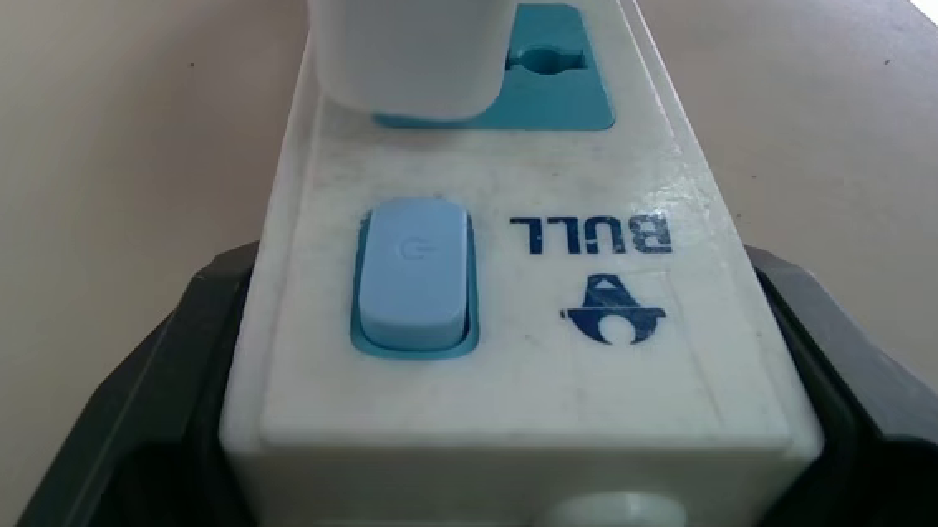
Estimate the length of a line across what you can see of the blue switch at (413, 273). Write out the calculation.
Actual size ≈ 1.1 cm
Opposite edges: (360, 270), (467, 278)
Apparent size = √((467 − 360)² + (278 − 270)²) = 107 px
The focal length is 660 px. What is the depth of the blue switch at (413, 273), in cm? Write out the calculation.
Distance from the camera = focal length × actual size ÷ apparent size = 660 × 1.1 ÷ 107 = 6.8 cm
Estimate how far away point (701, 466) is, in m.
0.062
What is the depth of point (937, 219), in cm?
12.8
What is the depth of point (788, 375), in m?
0.065
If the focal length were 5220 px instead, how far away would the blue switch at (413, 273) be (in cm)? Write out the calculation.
Distance from the camera = focal length × actual size ÷ apparent size = 5220 × 1.1 ÷ 107 = 53.7 cm
